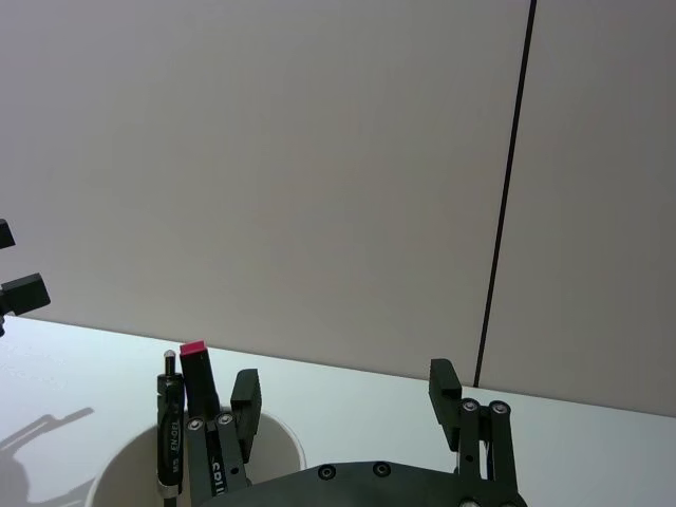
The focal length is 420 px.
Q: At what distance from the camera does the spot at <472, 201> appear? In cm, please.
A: 34.8 cm
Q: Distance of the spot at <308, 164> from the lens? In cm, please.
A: 36.9 cm
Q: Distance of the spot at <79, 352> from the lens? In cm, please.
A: 46.3 cm
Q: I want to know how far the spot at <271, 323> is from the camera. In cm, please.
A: 44.9 cm
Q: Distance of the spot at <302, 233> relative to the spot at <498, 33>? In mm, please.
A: 227 mm
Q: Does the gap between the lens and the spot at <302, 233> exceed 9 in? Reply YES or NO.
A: YES
